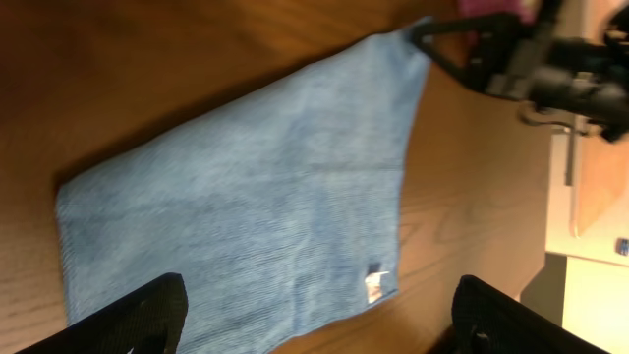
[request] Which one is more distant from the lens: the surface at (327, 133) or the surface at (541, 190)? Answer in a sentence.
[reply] Between the surface at (327, 133) and the surface at (541, 190), the object deeper in the scene is the surface at (541, 190).
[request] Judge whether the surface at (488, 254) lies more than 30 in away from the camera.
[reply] no
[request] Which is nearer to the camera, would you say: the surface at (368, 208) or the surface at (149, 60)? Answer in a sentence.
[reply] Of the two, the surface at (368, 208) and the surface at (149, 60), the one nearest the camera is the surface at (149, 60).
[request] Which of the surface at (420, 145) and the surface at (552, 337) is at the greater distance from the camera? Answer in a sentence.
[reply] Between the surface at (420, 145) and the surface at (552, 337), the object deeper in the scene is the surface at (420, 145).
